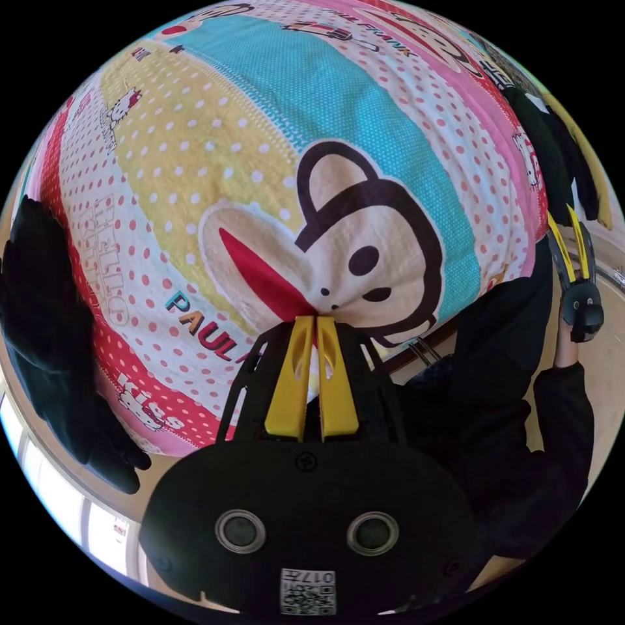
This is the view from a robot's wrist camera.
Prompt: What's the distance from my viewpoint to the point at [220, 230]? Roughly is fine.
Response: 0.11 m.

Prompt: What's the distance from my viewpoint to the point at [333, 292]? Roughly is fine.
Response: 0.14 m.

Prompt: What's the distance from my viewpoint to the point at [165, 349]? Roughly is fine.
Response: 0.13 m.

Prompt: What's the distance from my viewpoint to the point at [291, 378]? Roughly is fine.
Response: 0.08 m.

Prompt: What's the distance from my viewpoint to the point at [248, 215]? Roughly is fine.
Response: 0.11 m.

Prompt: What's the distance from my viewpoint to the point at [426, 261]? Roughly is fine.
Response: 0.13 m.

